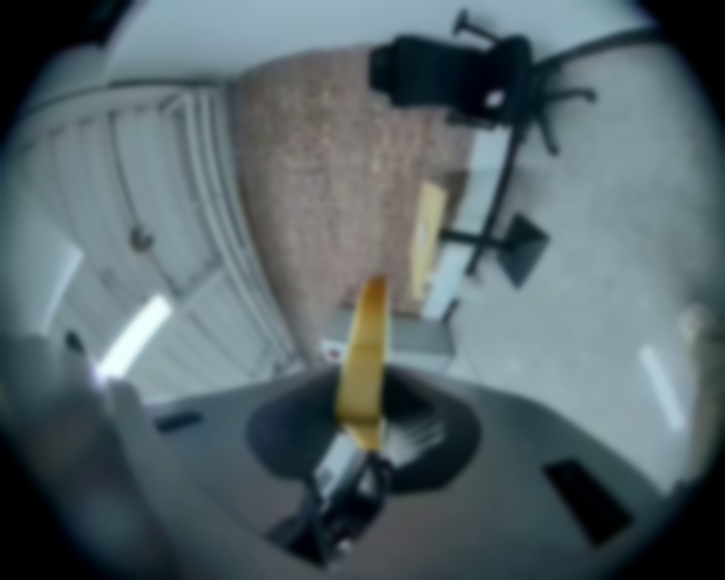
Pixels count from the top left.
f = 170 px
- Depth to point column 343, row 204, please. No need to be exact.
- 1.5 m
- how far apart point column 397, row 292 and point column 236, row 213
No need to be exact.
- 2.1 m
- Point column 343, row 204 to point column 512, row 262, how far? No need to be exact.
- 1.5 m
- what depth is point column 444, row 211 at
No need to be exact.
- 1.4 m
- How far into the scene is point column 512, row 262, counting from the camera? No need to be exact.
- 1.0 m
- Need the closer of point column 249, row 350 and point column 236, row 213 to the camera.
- point column 236, row 213
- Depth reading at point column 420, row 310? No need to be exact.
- 2.2 m
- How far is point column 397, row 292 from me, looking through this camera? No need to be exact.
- 2.1 m
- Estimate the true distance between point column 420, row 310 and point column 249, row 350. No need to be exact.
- 3.0 m
